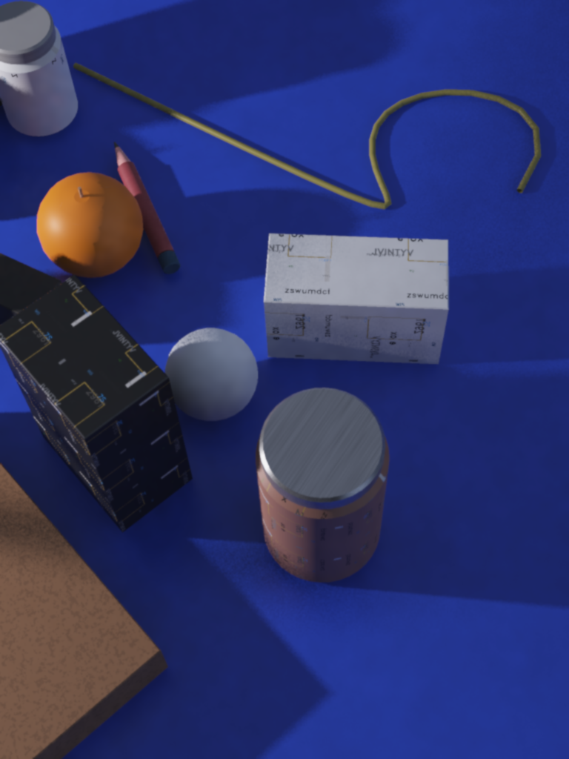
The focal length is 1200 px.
Q: ok so point (0, 490) and the marker at (147, 213), which one is further away from the camera in this shot
A: marker at (147, 213)
Q: Determine whether point (18, 98) is positioned farther from the camera than the box at (355, 298).
A: Yes.
Q: Point (405, 272) is how far from the camera (meters)?
A: 0.842
Q: nearer the camera? point (60, 0) or point (58, 596)
A: point (58, 596)
Q: What's the depth of point (170, 91) in this frame (meters)?
A: 1.028
